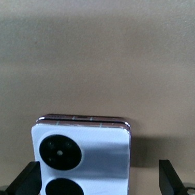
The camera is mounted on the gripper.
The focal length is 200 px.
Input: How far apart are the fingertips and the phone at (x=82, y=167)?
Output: My estimate: 2.0cm.
